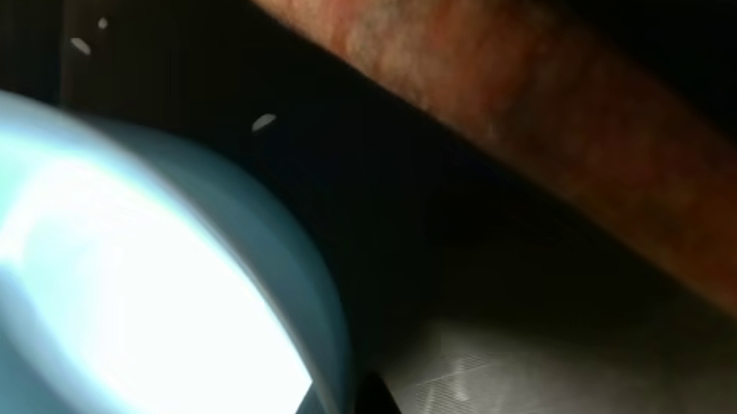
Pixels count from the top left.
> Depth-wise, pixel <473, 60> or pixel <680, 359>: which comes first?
pixel <473, 60>
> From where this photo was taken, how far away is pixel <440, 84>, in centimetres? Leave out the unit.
7.5
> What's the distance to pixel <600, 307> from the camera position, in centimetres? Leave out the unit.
9.7
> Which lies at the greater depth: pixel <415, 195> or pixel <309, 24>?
pixel <415, 195>
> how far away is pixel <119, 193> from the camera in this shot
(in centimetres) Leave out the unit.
11.3
